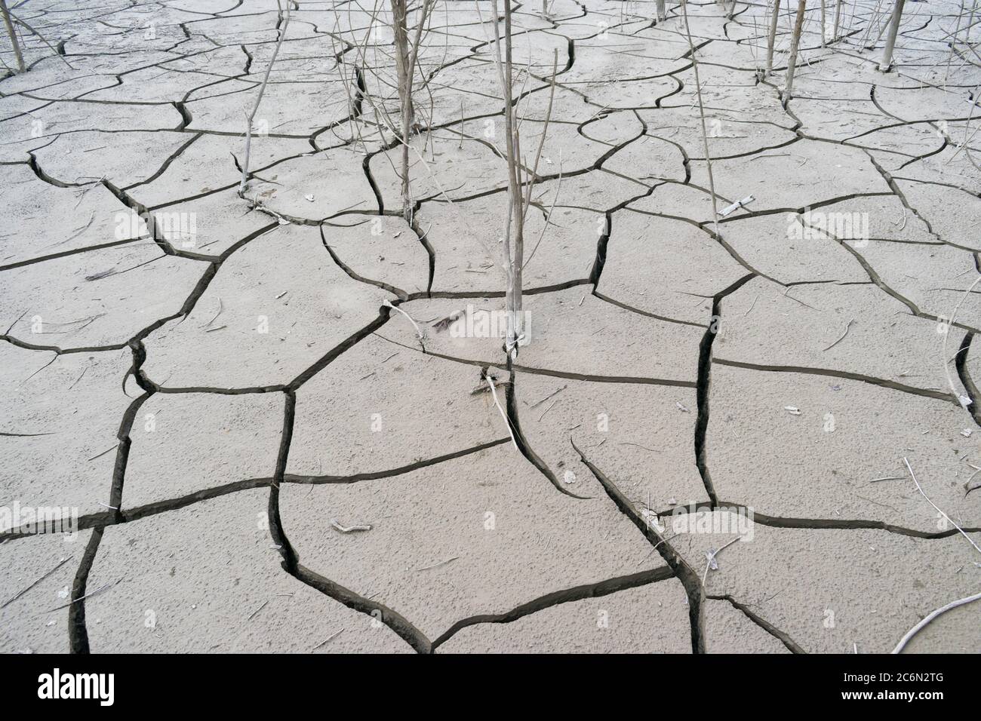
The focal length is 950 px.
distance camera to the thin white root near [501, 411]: 1.650 meters
